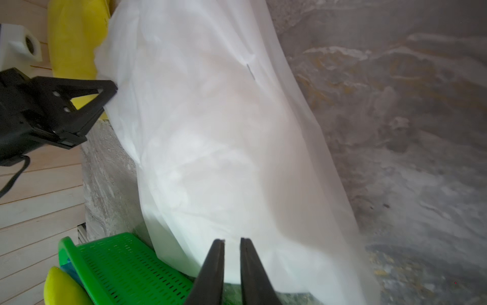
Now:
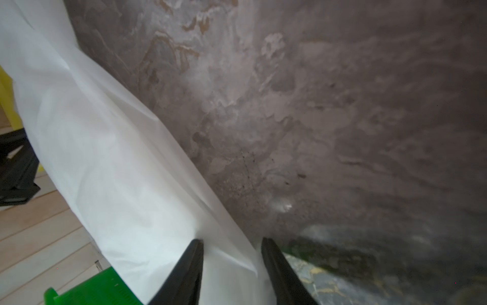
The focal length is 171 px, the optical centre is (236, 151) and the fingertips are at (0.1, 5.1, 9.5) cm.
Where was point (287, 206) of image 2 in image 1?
[365, 222]
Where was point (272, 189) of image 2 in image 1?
[356, 208]
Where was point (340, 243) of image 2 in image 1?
[399, 256]
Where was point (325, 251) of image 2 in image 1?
[383, 259]
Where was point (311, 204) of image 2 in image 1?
[386, 226]
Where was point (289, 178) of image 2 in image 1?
[374, 204]
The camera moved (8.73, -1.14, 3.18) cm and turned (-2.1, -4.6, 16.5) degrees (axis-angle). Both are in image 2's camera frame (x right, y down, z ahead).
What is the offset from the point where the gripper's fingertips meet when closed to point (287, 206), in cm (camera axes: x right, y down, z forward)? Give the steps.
In image 1: (365, 222)
Lens distortion: small
Without the rotation = (365, 222) rotated by (2.1, 4.6, -16.5) degrees = (402, 176)
Shift in x = 402 - 287 = 115 px
Pixels from centre = 402 - 236 = 166 px
Depth = (focal length × move right - pixels from centre × move ahead) / shift = (171 × 8.73 - 166 × 3.18) / 115 = (1492.83 - 527.88) / 115 = 964.95 / 115 = 8.4 cm
Right of the camera ≈ 2.5 cm
Down from the camera ≈ 2.5 cm
From the fingertips = (right, down, depth) - fingertips = (2.5, 2.5, 8.4) - (0.1, 5.1, 9.5) = (2.4, -2.6, -1.1) cm
Between the fingers? no
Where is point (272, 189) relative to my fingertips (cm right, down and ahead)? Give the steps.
In image 1: (356, 208)
Lens distortion: small
Without the rotation = (356, 208) rotated by (2.1, 4.6, -16.5) degrees = (388, 164)
Shift in x = 388 - 272 = 116 px
Pixels from centre = 388 - 236 = 152 px
Depth = (focal length × move right - pixels from centre × move ahead) / shift = (171 × 8.73 - 152 × 3.18) / 116 = (1492.83 - 483.36) / 116 = 1009.47 / 116 = 8.7 cm
Right of the camera = (x - centre x) × depth / focal length = (272 - 236) × 8.7 / 171 = 1.8 cm
Down from the camera = (y - centre y) × depth / focal length = (189 - 151) × 8.7 / 171 = 1.9 cm
From the fingertips = (right, down, depth) - fingertips = (1.8, 1.9, 8.7) - (0.1, 5.1, 9.5) = (1.7, -3.2, -0.8) cm
Between the fingers? no
